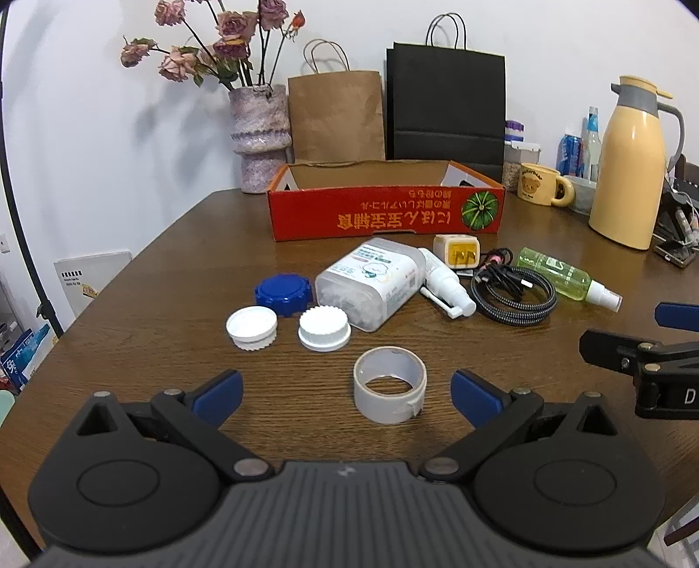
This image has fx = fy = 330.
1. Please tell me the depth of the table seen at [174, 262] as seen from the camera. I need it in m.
About 0.395 m.
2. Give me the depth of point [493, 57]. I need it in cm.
Close to 51.3 cm.
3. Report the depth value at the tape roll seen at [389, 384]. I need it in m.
Maybe 0.212 m.
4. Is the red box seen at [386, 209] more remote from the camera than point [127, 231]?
No.
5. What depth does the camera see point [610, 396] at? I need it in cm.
17.6 cm.
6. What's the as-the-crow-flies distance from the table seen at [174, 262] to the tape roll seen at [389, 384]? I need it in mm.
334 mm or so.
